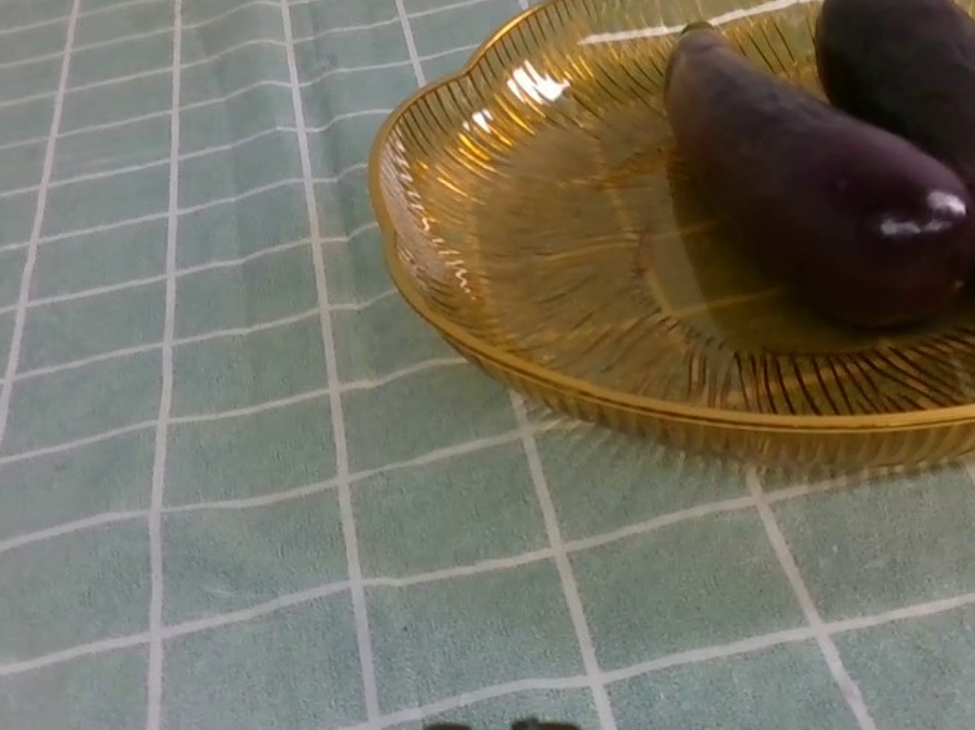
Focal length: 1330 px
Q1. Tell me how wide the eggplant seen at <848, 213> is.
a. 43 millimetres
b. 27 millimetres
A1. a

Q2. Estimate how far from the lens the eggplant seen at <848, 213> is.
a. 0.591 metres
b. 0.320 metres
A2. b

